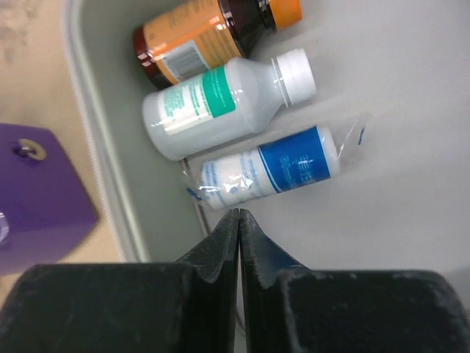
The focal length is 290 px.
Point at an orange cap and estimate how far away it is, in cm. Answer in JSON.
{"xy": [289, 11], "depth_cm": 16.2}
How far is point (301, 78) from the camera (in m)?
0.158
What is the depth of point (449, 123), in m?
0.170
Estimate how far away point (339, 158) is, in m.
0.189
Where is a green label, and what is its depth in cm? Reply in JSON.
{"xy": [221, 103], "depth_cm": 15.9}
